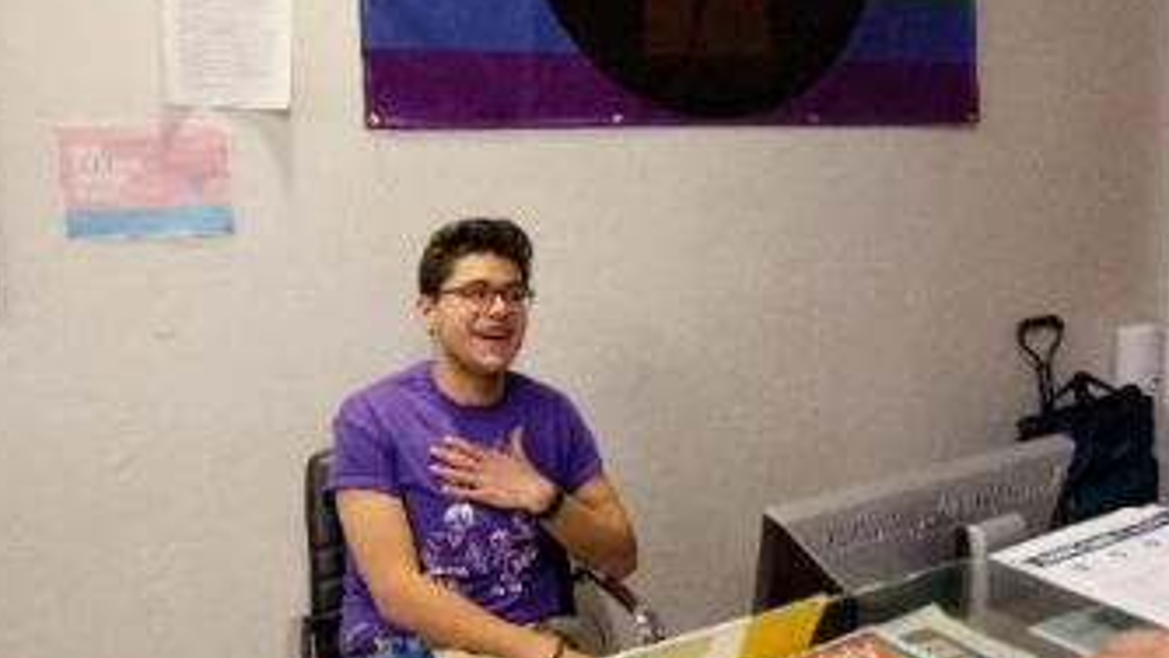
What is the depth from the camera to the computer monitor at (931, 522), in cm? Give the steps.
Edge pixels: (757, 562), (1066, 481)
True size across the line of sight ≈ 34.2 cm
Size in the image = √((1066 − 757)² + (562 − 481)²) = 319 px
Focal length ≈ 1120 px
Distance from the camera = focal length × true size ÷ size in the image = 1120 × 34.2 ÷ 319 = 120.1 cm
